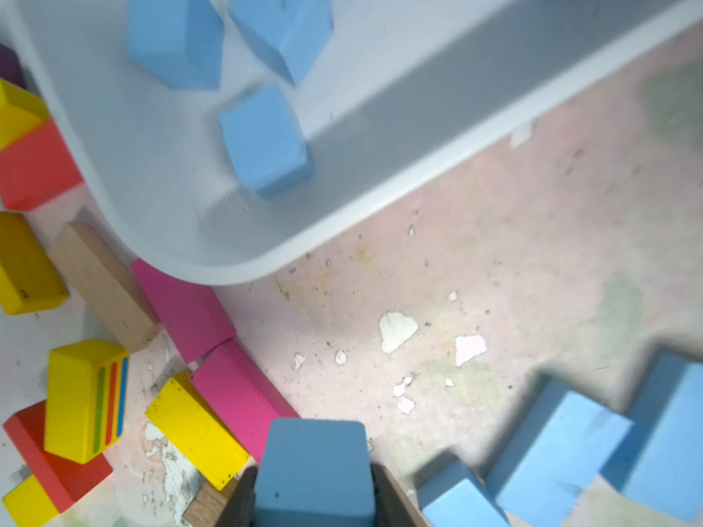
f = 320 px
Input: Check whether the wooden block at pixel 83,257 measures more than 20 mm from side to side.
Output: yes
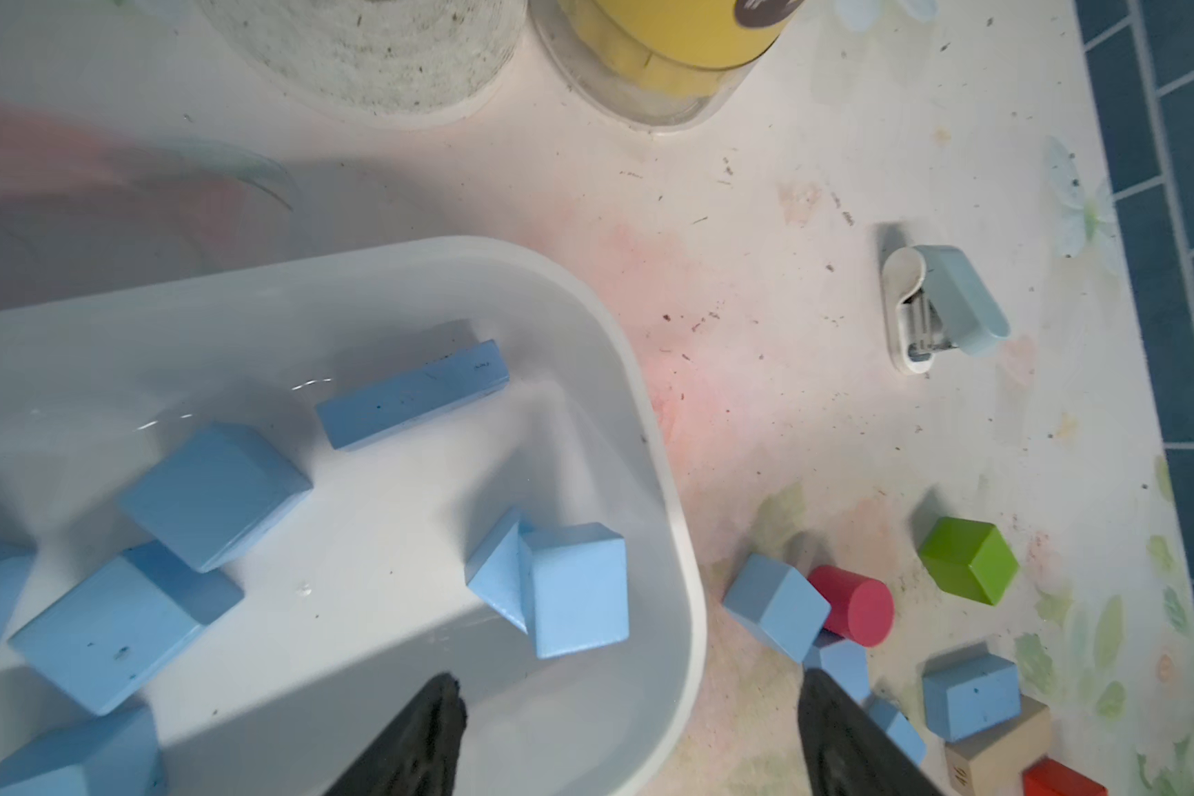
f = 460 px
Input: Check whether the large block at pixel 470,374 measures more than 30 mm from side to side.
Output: no
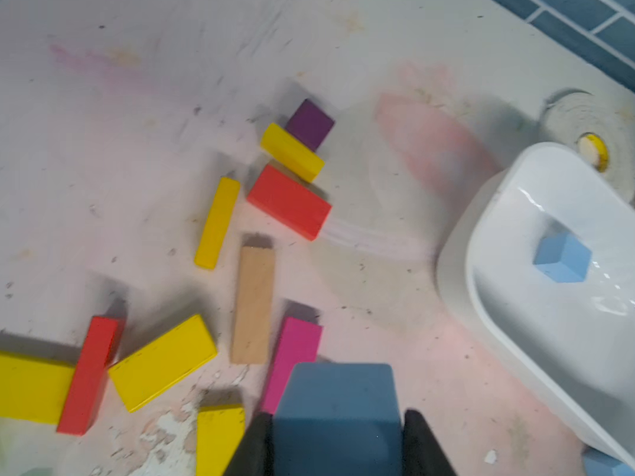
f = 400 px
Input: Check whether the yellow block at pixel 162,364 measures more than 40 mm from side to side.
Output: no
